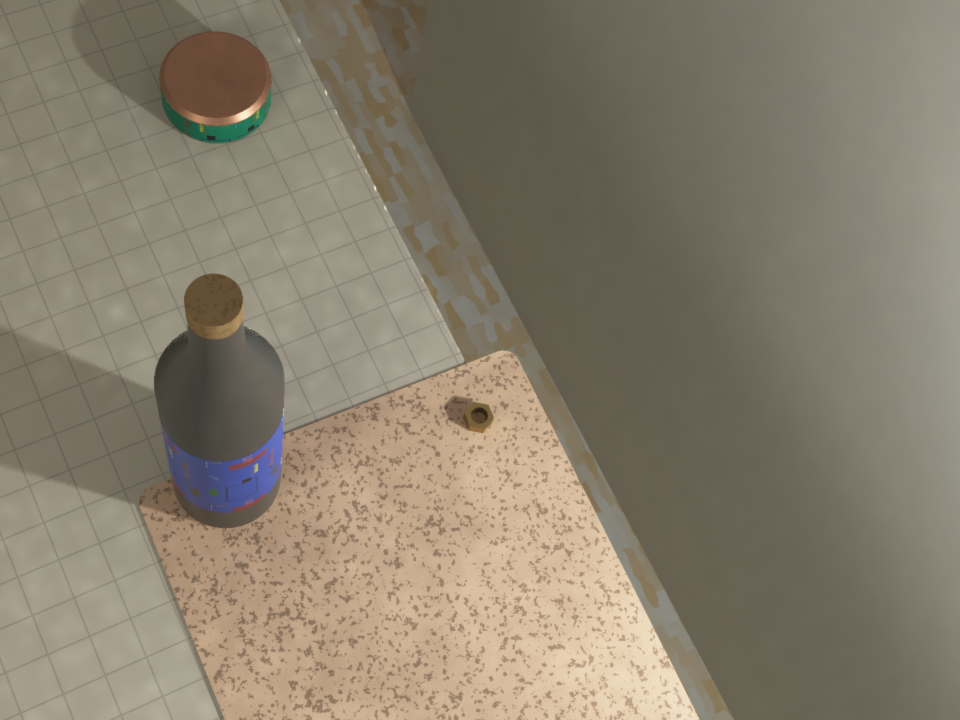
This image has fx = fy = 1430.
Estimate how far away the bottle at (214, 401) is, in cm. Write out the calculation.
Actual span ~ 7.3 cm
Endpoints: (156, 401), (283, 401)
Apparent span = 283 - 156 = 127 px
Distance = focal length * actual span / apparent span = 1430 * 7.3 / 127 = 82.2 cm
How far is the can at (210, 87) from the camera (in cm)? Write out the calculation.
Actual span ~ 8.3 cm
Endpoints: (161, 93), (271, 81)
Apparent span = sqrt((271 - 161)**2 + (93 - 81)**2) = 111 px
Distance = focal length * actual span / apparent span = 1430 * 8.3 / 111 = 106.9 cm
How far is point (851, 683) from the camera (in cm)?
150.6
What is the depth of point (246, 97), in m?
1.091
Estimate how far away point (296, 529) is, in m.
1.003
